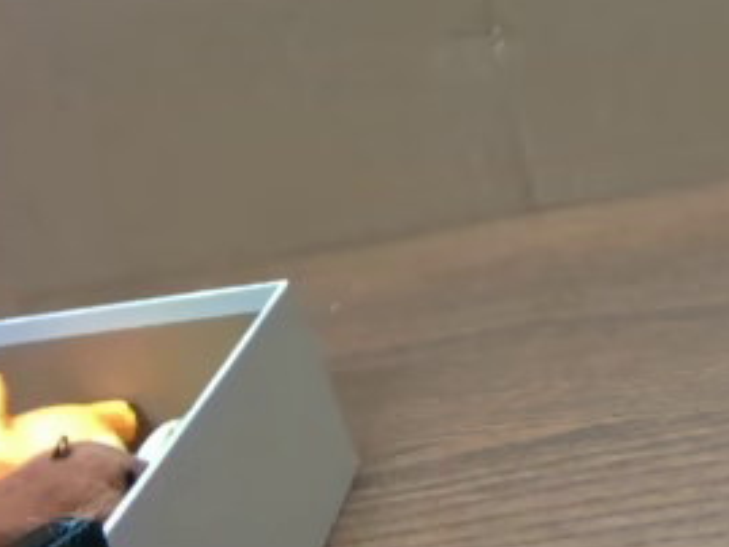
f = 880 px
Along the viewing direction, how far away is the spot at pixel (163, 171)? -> 696mm or so.
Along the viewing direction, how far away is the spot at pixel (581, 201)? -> 619mm or so.
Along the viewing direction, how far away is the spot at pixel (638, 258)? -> 522mm or so.
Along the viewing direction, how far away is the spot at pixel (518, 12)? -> 565mm or so.
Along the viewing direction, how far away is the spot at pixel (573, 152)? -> 602mm or so.
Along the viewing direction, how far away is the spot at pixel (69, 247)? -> 756mm or so.
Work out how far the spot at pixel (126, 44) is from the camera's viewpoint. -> Close to 652mm.
